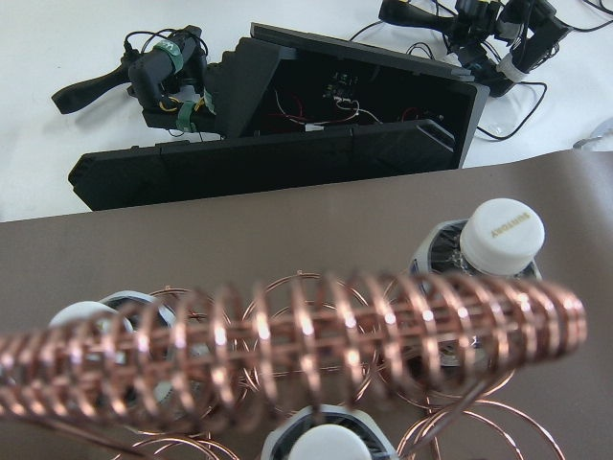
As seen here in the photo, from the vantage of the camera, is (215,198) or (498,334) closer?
(498,334)

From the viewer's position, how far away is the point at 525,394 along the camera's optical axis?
1.178 ft

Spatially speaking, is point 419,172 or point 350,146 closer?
point 350,146

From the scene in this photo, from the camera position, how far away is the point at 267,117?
0.48 metres

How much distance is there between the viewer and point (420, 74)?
454 mm

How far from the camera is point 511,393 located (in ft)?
1.18

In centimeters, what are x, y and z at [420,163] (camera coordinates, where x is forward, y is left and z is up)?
(47.4, -12.1, 7.4)

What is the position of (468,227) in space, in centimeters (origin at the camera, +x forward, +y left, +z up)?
(19.7, -7.1, 0.2)

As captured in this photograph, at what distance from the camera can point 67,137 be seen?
635 millimetres

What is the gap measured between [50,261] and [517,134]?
0.58 m

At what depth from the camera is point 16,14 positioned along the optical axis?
763 millimetres

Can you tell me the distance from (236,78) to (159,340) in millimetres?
335

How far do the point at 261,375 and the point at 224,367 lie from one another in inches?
0.52

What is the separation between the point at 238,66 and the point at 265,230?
16.1 centimetres

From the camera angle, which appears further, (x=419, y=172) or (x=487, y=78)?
(x=487, y=78)

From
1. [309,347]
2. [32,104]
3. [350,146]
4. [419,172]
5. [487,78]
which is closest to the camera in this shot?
[309,347]

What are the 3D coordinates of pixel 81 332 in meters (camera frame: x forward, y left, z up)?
(0.170, 0.086, -0.038)

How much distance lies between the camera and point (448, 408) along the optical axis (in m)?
0.35

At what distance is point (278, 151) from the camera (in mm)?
434

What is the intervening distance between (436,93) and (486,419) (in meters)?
0.32

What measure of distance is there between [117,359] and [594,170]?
470 mm

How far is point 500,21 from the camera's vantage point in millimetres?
590

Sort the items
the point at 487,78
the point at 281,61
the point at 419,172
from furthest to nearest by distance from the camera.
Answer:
the point at 487,78, the point at 419,172, the point at 281,61
